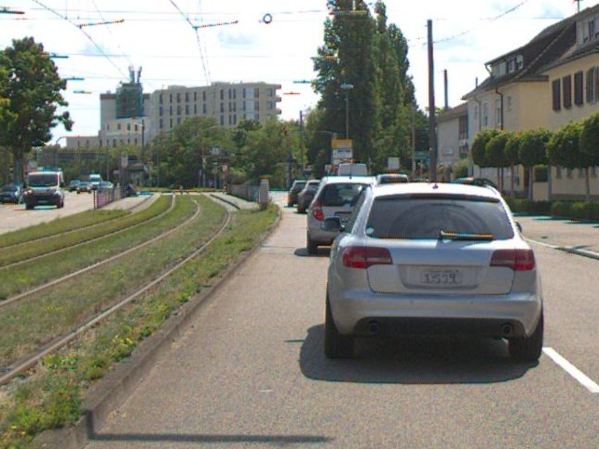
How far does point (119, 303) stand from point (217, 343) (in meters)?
4.88

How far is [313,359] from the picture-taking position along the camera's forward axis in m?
12.7

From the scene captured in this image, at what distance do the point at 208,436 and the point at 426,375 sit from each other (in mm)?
3200

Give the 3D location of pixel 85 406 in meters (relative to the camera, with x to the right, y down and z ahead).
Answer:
(-1.25, 1.01, 8.90)

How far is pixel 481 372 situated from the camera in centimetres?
1203

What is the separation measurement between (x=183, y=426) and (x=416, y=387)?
2.51 m

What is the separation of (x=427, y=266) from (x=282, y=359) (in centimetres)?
179

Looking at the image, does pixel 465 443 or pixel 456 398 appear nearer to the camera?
pixel 465 443

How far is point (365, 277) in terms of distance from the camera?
38.4 feet

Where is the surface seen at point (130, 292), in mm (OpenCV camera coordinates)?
(-2216, 855, 20068)

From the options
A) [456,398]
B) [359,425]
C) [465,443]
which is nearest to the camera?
[465,443]

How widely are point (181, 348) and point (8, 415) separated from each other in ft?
14.1

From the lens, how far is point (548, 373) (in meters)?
12.0

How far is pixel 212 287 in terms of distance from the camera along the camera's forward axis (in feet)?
63.2

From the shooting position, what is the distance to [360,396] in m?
10.7

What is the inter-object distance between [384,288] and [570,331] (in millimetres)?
4039

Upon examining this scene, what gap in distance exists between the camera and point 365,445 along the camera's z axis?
8655 mm

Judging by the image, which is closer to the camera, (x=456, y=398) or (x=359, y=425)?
(x=359, y=425)

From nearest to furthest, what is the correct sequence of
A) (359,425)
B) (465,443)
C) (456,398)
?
1. (465,443)
2. (359,425)
3. (456,398)

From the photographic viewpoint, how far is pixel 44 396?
10227mm

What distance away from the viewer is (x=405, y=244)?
38.4 ft

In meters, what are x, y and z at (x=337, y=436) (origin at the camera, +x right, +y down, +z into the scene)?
(0.23, 1.21, 9.07)
